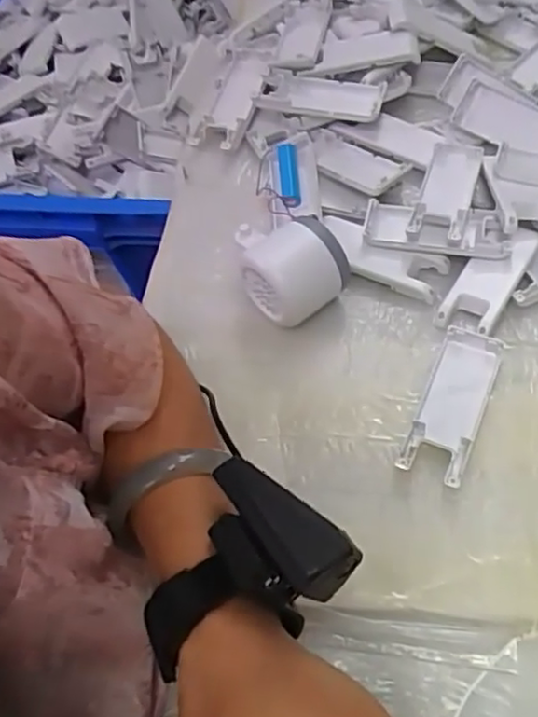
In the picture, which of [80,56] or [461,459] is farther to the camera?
[80,56]

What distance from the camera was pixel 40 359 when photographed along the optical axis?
0.280 m

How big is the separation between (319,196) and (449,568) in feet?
0.963

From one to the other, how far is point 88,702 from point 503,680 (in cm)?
19.9

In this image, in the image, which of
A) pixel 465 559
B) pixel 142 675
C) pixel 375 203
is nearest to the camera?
pixel 142 675

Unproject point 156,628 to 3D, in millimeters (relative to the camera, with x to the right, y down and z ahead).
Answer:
(-46, 115, 278)

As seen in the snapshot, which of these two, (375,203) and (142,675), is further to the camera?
(375,203)

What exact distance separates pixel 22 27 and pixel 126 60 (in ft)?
0.594

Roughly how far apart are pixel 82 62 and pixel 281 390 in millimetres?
527

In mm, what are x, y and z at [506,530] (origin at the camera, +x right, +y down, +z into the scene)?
(136, 98, 343)

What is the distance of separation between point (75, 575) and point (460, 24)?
54.7 cm

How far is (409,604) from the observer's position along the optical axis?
0.333 metres

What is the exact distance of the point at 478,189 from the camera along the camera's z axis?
473 millimetres

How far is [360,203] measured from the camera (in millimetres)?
485

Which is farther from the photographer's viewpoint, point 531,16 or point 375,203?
point 531,16

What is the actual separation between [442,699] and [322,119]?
1.369 feet

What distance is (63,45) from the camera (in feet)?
2.540

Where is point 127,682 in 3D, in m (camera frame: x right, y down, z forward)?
(-0.062, 0.147, 0.297)

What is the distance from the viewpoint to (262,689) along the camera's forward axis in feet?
0.768

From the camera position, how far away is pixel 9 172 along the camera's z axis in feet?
2.110

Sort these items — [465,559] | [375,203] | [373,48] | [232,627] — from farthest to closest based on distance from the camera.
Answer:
[373,48] → [375,203] → [465,559] → [232,627]

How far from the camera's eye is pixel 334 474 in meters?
0.373

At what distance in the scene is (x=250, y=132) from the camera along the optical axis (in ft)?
1.725
